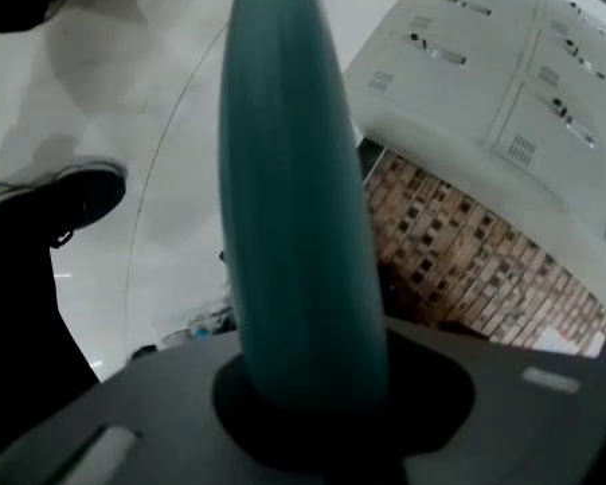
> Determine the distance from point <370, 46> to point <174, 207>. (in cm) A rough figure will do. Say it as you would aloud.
seventy-four centimetres
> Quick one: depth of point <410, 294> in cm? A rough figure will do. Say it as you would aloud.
eighty-two centimetres
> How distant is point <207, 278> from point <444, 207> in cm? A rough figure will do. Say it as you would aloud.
ninety-seven centimetres
